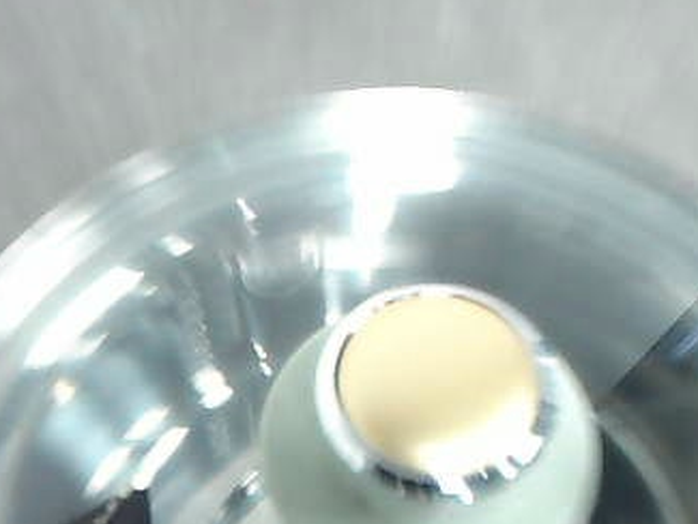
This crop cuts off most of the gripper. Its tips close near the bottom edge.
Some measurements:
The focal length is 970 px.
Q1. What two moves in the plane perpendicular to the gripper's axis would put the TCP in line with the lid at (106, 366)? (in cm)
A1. It's 9.1 cm left and 3.5 cm down in the gripper's frame.

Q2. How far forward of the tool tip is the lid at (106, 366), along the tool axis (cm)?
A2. Around 13.4 cm forward.

